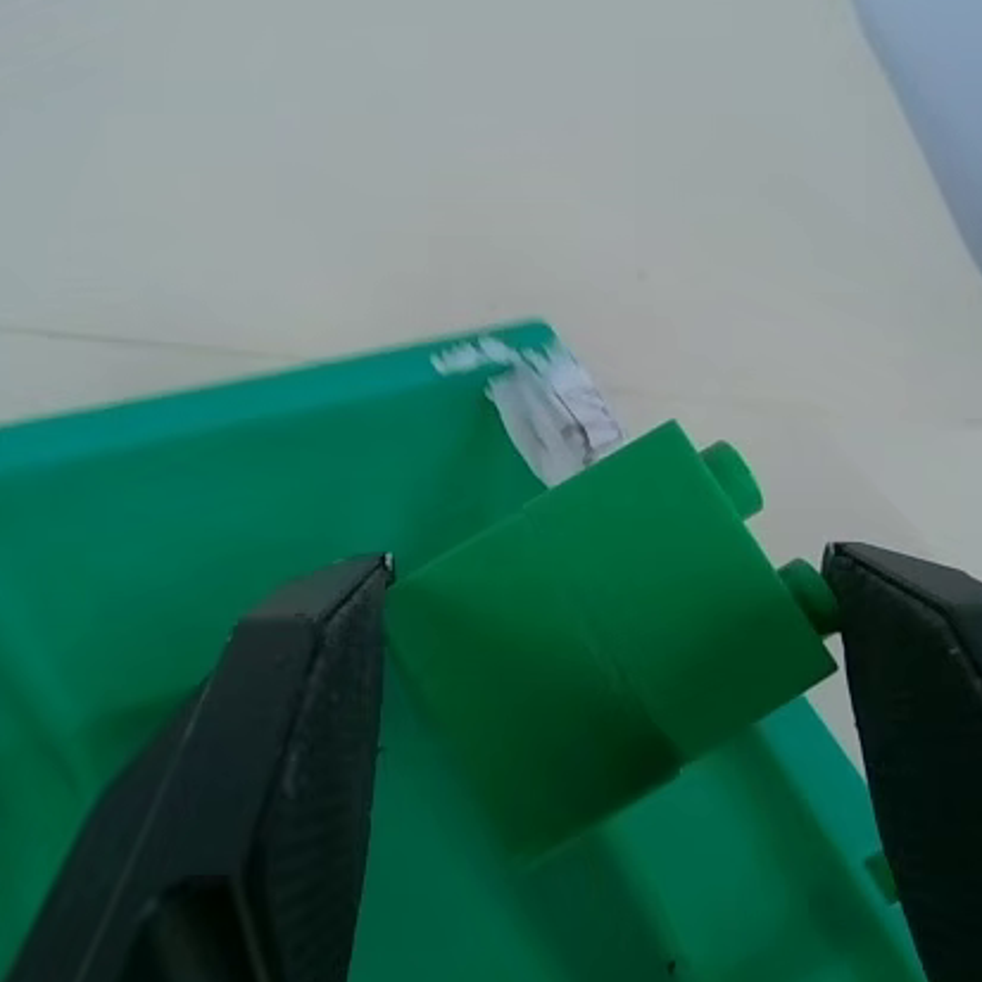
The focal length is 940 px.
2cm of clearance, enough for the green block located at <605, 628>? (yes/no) No.
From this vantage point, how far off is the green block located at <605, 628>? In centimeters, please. About 9.9cm.
